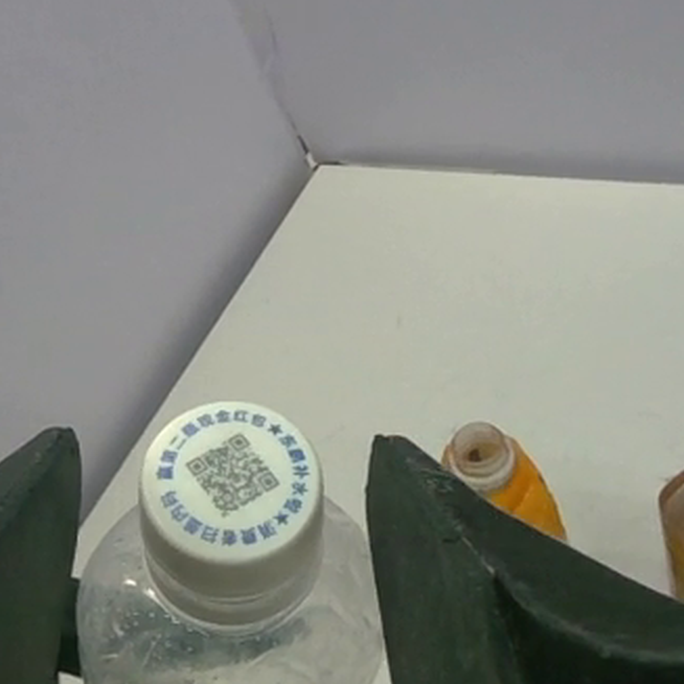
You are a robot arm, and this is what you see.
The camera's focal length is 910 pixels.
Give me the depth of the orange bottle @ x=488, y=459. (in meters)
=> 0.44 m.
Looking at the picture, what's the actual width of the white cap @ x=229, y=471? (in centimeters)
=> 3 cm.
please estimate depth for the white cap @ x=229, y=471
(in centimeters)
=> 15 cm.
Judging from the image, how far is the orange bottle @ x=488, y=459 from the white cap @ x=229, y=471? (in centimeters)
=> 32 cm.
